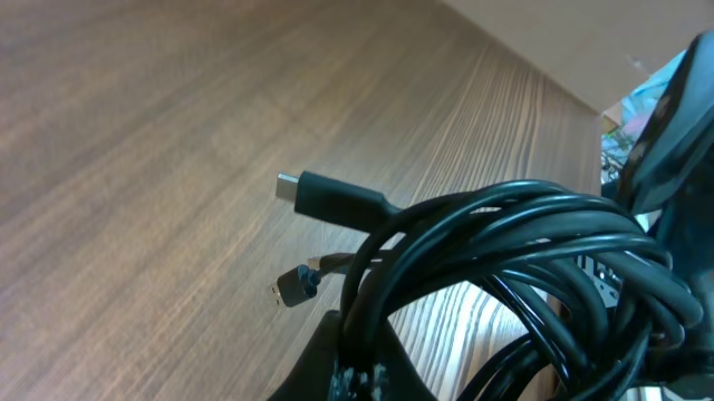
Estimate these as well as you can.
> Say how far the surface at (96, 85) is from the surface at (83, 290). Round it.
21 centimetres
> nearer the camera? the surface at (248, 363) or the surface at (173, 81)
the surface at (248, 363)
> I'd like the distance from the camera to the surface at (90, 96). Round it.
35 centimetres
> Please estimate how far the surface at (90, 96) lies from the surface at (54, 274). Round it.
18 centimetres
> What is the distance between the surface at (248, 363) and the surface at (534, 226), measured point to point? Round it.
27 centimetres
